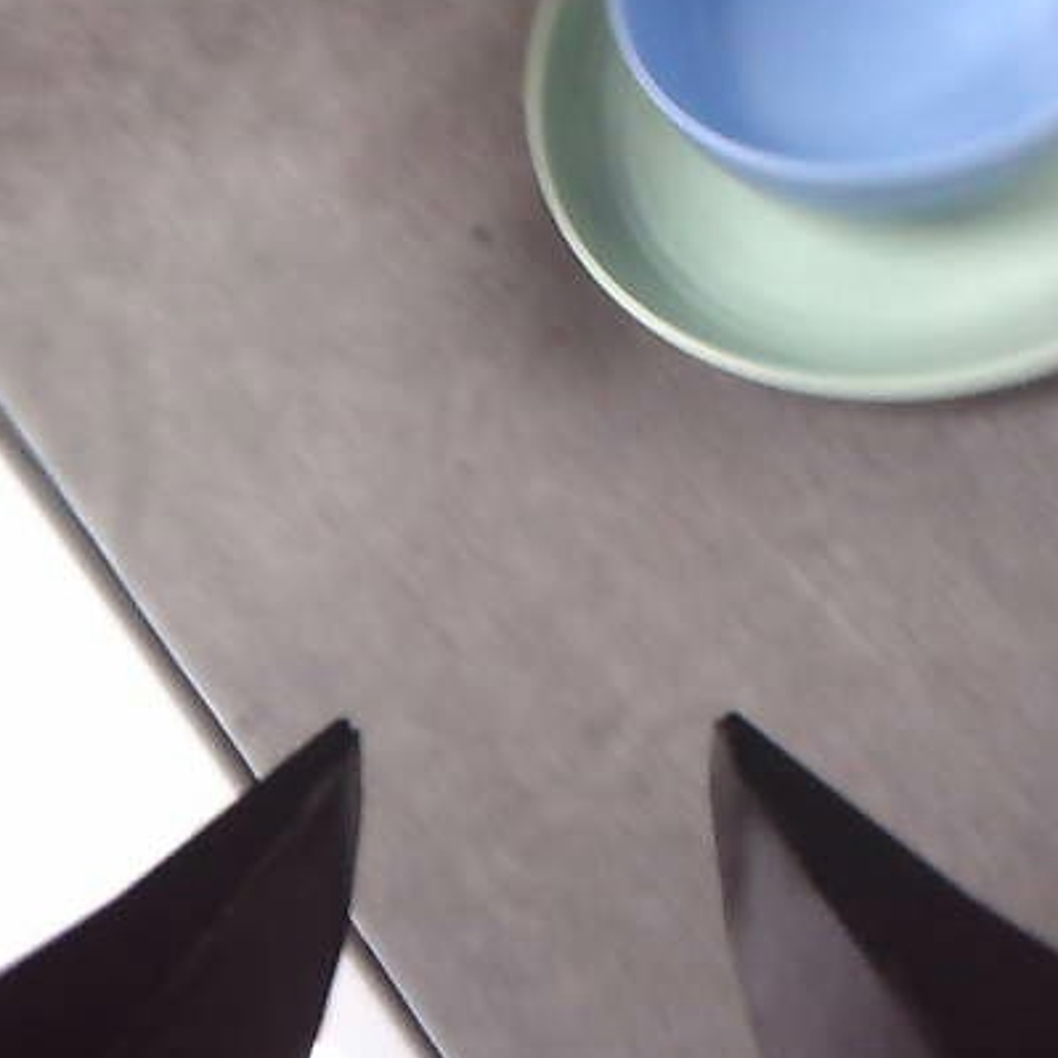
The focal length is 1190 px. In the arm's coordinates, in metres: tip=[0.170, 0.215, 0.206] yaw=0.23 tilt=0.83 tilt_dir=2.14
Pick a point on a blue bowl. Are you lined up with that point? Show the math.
Blue bowl: pixel (871, 22)
Where the gripper would land, going straight down: (787, 885)
Error right in the image: about 0.042 m
Error up in the image: about 0.228 m
Image right, in the arm's axes = (cos(yaw), sin(yaw)) = (cos(0.23), sin(0.23)) = (0.974, 0.228)
Image up, in the arm's axes = (-sin(yaw), cos(yaw)) = (-0.228, 0.974)
Move = error right * image right + error up * image up = 0.042 * (0.974, 0.228) + 0.228 * (-0.228, 0.974) = (-0.011, 0.232) m
Target = tip + move = (0.170, 0.215) + (-0.011, 0.232) = (0.159, 0.447) m
Distance to move = sqrt((-0.011)^2 + 0.232^2) = 0.232 m
Lined up (within 0.02 m)? 0.232 >= 0.02, so no
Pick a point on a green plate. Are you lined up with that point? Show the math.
Green plate: pixel (1000, 295)
Where the gripper would land, going straight down: (787, 885)
Error right in the image: about 0.065 m
Error up in the image: about 0.139 m
Image right, in the arm's axes = (cos(yaw), sin(yaw)) = (cos(0.23), sin(0.23)) = (0.974, 0.228)
Image up, in the arm's axes = (-sin(yaw), cos(yaw)) = (-0.228, 0.974)
Move = error right * image right + error up * image up = 0.065 * (0.974, 0.228) + 0.139 * (-0.228, 0.974) = (0.032, 0.150) m
Target = tip + move = (0.170, 0.215) + (0.032, 0.150) = (0.202, 0.365) m
Distance to move = sqrt(0.032^2 + 0.150^2) = 0.153 m
Lined up (within 0.02 m)? 0.153 >= 0.02, so no
